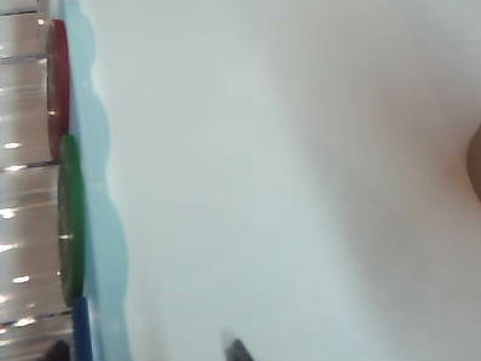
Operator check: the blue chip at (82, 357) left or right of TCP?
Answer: left
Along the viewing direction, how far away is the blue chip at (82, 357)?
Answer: approx. 96 millimetres
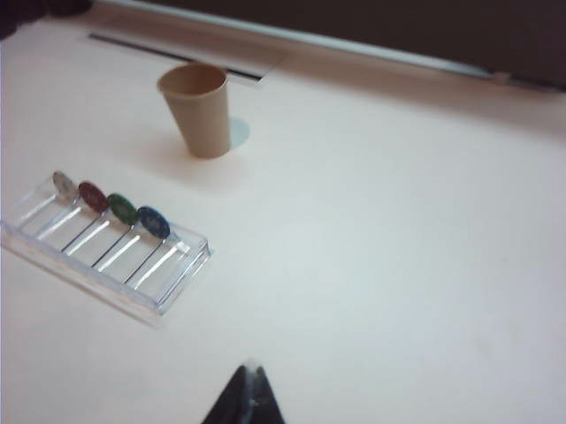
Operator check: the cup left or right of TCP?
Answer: left
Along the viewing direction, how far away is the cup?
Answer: approx. 426 millimetres
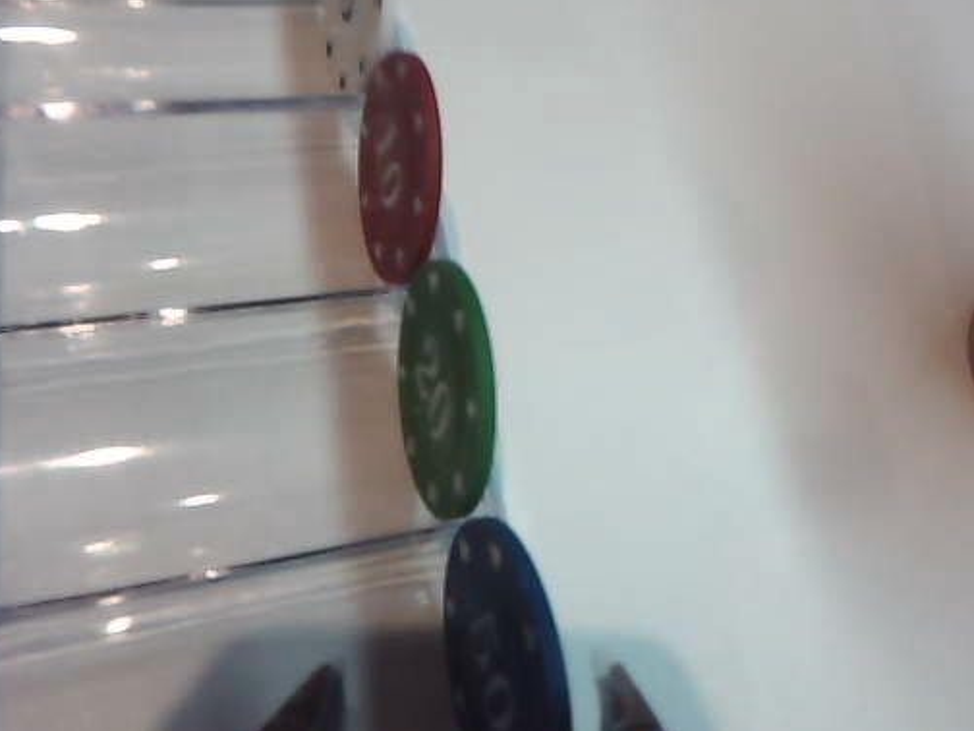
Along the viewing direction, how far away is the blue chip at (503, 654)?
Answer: approx. 107 millimetres
